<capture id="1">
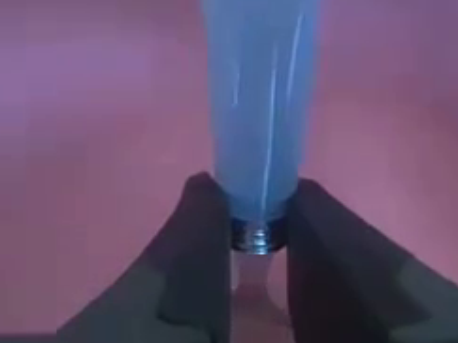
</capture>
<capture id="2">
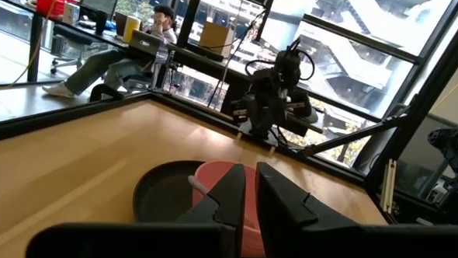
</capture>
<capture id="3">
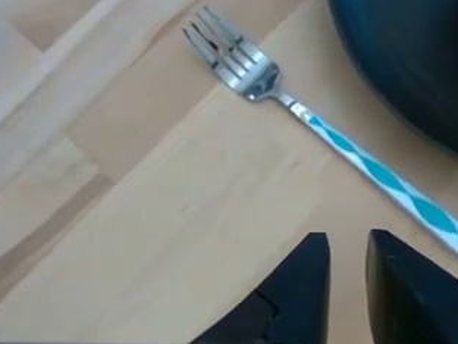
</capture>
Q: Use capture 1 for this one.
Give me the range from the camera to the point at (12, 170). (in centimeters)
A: 12.0
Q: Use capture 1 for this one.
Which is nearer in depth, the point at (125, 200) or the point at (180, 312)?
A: point at (180, 312)
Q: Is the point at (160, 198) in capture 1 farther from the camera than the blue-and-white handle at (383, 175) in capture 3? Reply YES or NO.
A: NO
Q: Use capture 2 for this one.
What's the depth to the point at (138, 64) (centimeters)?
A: 264.7
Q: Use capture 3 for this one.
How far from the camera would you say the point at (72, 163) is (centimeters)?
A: 29.1
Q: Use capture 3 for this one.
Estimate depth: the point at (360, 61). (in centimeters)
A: 25.4
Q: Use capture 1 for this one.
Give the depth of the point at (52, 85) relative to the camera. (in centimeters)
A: 11.6
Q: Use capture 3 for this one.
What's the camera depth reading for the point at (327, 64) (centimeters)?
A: 28.4
